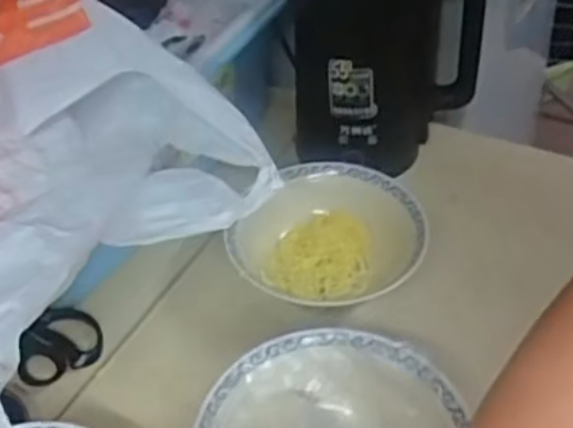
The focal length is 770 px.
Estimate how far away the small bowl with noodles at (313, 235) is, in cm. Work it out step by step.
Edge pixels: (223, 235), (427, 234)
Physical span ≈ 19.8 cm
Apparent span = sqrt((427 - 223)^2 + (235 - 234)^2) = 204 px
Depth = focal length * physical span / apparent span = 770 * 19.8 / 204 = 74.7 cm
